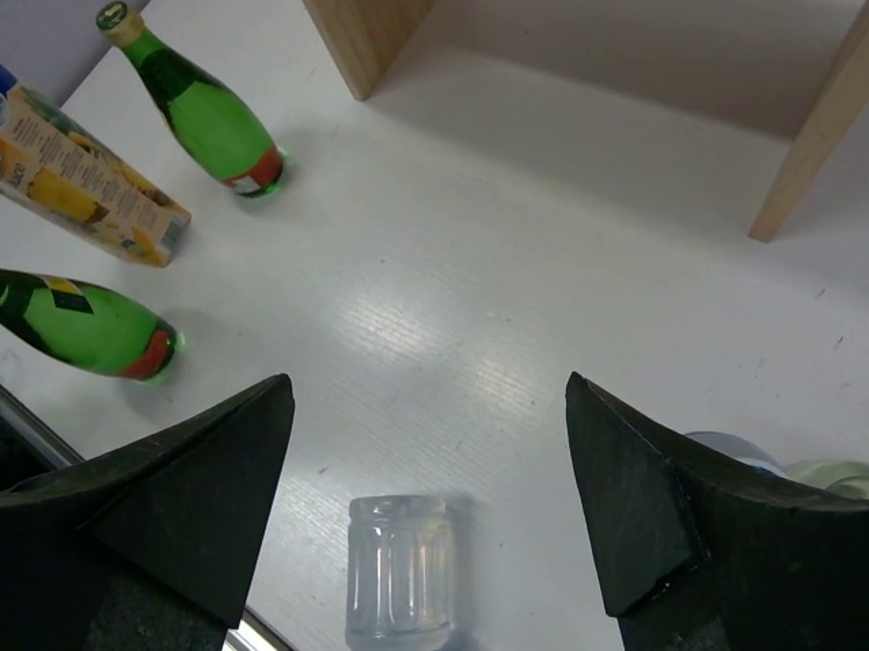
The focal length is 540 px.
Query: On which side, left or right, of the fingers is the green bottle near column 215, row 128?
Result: left
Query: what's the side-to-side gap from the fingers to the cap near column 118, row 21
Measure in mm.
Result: left by 221
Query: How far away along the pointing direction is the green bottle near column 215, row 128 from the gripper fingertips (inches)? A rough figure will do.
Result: 13
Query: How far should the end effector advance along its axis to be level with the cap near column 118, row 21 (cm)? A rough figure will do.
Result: 31
